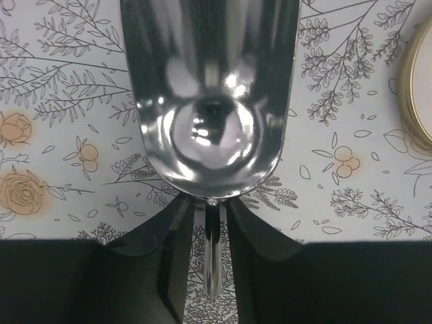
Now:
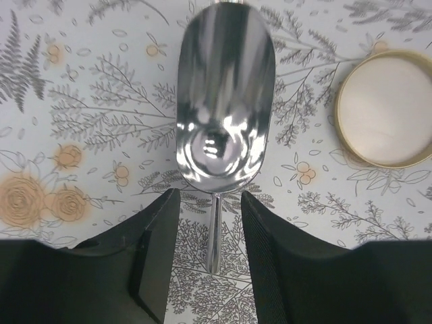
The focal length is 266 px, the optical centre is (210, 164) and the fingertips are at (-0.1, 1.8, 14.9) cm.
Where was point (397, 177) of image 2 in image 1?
out of view
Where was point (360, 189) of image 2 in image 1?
[421, 187]
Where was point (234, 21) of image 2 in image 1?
out of view
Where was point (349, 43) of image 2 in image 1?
out of view
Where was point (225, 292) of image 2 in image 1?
[226, 307]
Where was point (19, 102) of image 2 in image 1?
out of view
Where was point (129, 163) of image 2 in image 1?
[99, 140]
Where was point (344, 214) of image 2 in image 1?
[393, 219]
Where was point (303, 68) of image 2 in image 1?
[361, 1]
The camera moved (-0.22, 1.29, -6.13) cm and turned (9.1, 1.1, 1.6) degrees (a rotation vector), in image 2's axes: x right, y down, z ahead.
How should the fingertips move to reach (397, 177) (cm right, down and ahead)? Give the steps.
Match in image 1: out of view, so can't triangulate
Depth ≈ 20.4 cm
Right of the camera ≈ 14.6 cm
Down from the camera ≈ 1.0 cm
Offset = (right, down, depth) - fingertips = (14.6, 1.0, 20.4) - (-0.1, 1.8, 14.9) = (14.7, -0.8, 5.5) cm
Would the fingertips close on that exact spot? no
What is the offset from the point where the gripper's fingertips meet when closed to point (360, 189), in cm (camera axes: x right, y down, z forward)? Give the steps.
Match in image 1: (421, 187)
Lens distortion: small
Without the rotation = (421, 187) rotated by (-9.1, -1.1, -1.6) degrees = (419, 224)
Parallax in x = 419 - 360 = 59 px
Pixels from centre = 419 - 210 = 209 px
Depth = (focal length × move right - pixels from centre × move ahead) / parallax = (266 × (-0.22) - 209 × (-6.13)) / 59 = (-58.52 - (-1281.17)) / 59 = 1222.65 / 59 = 20.7 cm
Right of the camera = (x - centre x) × depth / focal length = (360 - 210) × 20.7 / 266 = 11.7 cm
Down from the camera = (y - centre y) × depth / focal length = (189 - 164) × 20.7 / 266 = 1.9 cm
Offset = (right, down, depth) - fingertips = (11.7, 1.9, 20.7) - (-0.1, 1.8, 14.9) = (11.8, 0.1, 5.8) cm
Would the fingertips close on that exact spot? no
